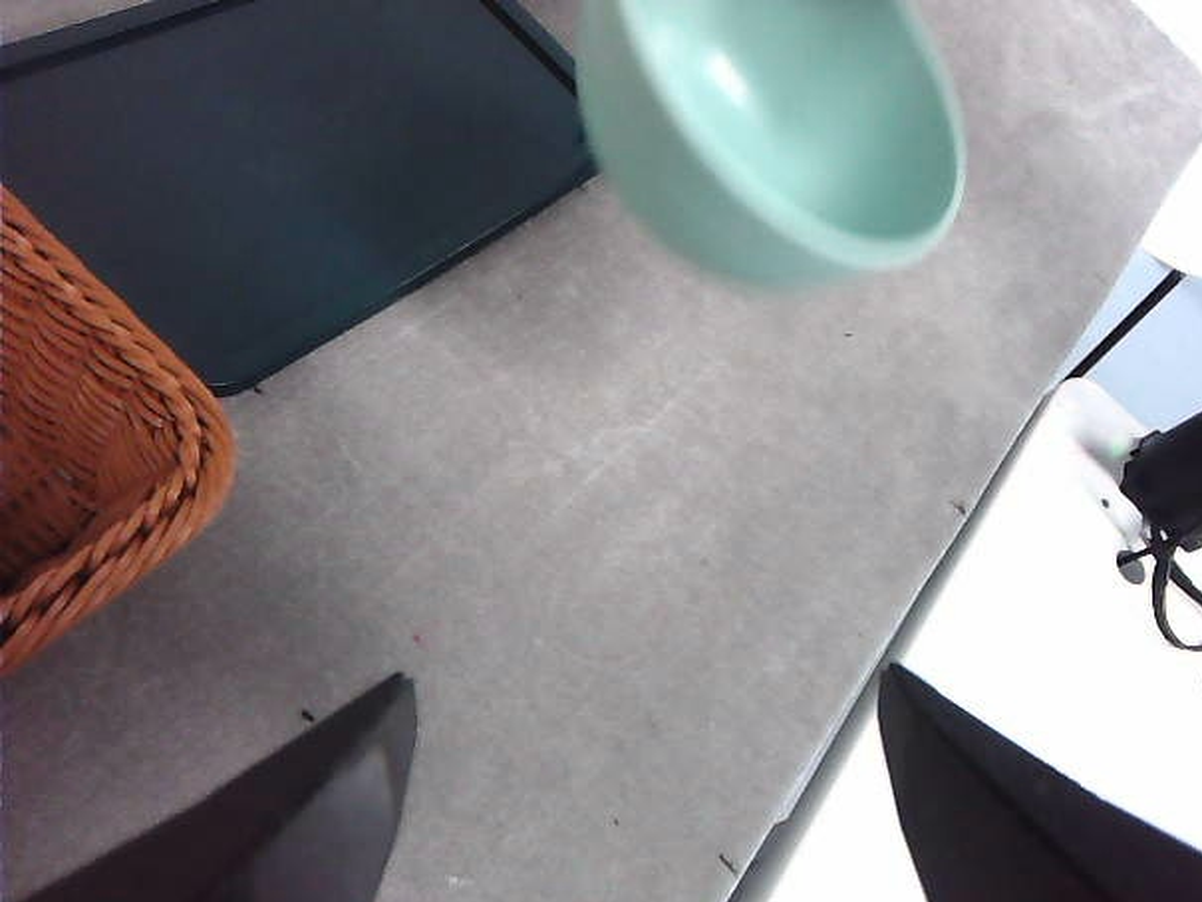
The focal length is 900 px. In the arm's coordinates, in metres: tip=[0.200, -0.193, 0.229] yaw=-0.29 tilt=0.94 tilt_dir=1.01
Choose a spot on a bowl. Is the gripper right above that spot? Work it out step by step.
Bowl: at (775, 130)
Spot straight below the gripper: (437, 878)
Gap right in the image ~ 0.088 m
Gap up in the image ~ 0.271 m
Image right, in the arm's axes = (cos(yaw), sin(yaw)) = (cos(-0.29), sin(-0.29)) = (0.958, -0.286)
Image up, in the arm's axes = (-sin(yaw), cos(yaw)) = (0.286, 0.958)
Move = gap right * image right + gap up * image up = 0.088 * (0.958, -0.286) + 0.271 * (0.286, 0.958) = (0.162, 0.234) m
Goal = tip + move = (0.200, -0.193) + (0.162, 0.234) = (0.362, 0.041) m
Distance to move = sqrt(0.162**2 + 0.234**2) = 0.285 m
Lined up (within 0.02 m)? 0.285 >= 0.02, so no
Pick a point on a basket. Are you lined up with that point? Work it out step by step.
Basket: at (80, 479)
Spot straight below the gripper: (437, 878)
Gap right in the image ~ -0.129 m
Gap up in the image ~ 0.109 m
Image right, in the arm's axes = (cos(yaw), sin(yaw)) = (cos(-0.29), sin(-0.29)) = (0.958, -0.286)
Image up, in the arm's axes = (-sin(yaw), cos(yaw)) = (0.286, 0.958)
Move = gap right * image right + gap up * image up = -0.129 * (0.958, -0.286) + 0.109 * (0.286, 0.958) = (-0.092, 0.141) m
Goal = tip + move = (0.200, -0.193) + (-0.092, 0.141) = (0.108, -0.052) m
Distance to move = sqrt((-0.092)**2 + 0.141**2) = 0.168 m
Lined up (within 0.02 m)? 0.168 >= 0.02, so no
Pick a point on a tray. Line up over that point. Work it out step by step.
Tray: at (261, 179)
Spot straight below the gripper: (437, 878)
Gap right in the image ~ -0.105 m
Gap up in the image ~ 0.255 m
Image right, in the arm's axes = (cos(yaw), sin(yaw)) = (cos(-0.29), sin(-0.29)) = (0.958, -0.286)
Image up, in the arm's axes = (-sin(yaw), cos(yaw)) = (0.286, 0.958)
Move = gap right * image right + gap up * image up = -0.105 * (0.958, -0.286) + 0.255 * (0.286, 0.958) = (-0.028, 0.274) m
Goal = tip + move = (0.200, -0.193) + (-0.028, 0.274) = (0.172, 0.081) m
Distance to move = sqrt((-0.028)**2 + 0.274**2) = 0.275 m
Lined up before the move (within 0.02 m)? 0.275 >= 0.02, so no
